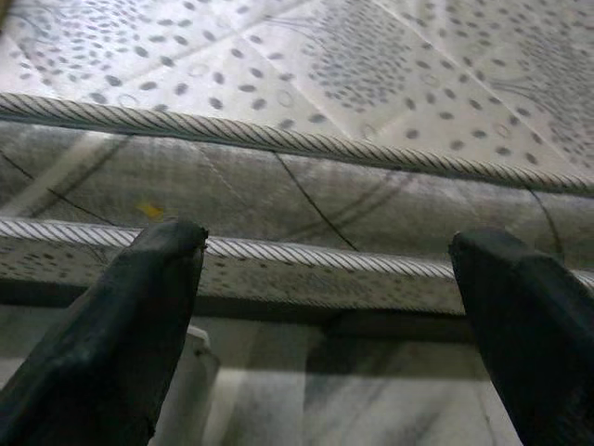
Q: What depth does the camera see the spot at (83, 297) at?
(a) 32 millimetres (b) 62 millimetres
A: (b)
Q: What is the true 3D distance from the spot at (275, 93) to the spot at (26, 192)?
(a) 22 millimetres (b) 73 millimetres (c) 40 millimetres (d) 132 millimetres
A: (d)
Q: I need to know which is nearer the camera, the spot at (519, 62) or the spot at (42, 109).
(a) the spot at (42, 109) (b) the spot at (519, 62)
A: (a)
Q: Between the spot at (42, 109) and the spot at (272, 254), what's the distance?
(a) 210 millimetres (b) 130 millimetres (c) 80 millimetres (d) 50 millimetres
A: (b)
